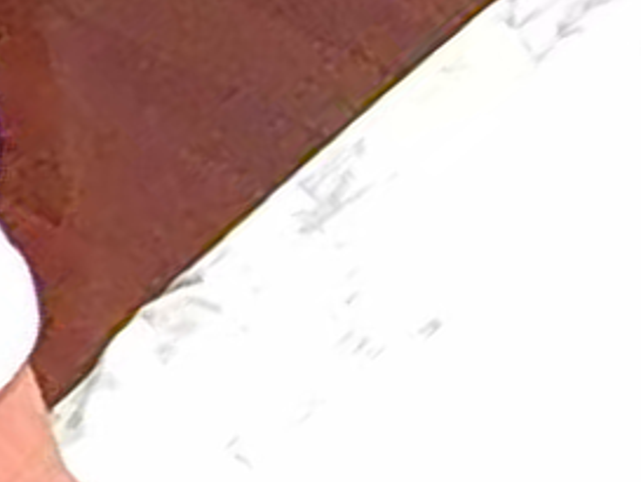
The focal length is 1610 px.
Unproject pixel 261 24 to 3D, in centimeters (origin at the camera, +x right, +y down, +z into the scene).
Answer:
(-4.3, -15.9, 120.2)

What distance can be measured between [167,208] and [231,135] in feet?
0.275

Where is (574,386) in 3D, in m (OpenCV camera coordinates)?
(0.101, 0.058, 0.635)

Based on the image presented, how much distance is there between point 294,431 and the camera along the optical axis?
60.9 cm

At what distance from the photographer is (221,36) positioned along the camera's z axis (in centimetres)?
122.6

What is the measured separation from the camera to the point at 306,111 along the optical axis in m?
1.193

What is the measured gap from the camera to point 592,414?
2.047ft

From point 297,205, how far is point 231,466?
16.5 cm

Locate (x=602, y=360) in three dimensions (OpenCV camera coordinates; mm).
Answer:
(114, 49, 643)

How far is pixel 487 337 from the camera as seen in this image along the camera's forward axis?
646 mm

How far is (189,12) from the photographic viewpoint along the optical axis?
124.0 centimetres

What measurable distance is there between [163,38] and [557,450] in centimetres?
71.1

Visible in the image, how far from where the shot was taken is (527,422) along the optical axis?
0.621 m

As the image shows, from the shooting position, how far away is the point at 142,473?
60.8cm

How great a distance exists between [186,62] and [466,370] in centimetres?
65.6

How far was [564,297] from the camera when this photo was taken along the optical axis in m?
0.673

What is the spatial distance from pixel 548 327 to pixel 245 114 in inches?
23.66

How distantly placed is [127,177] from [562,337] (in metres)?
0.679

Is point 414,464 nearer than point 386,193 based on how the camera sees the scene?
Yes
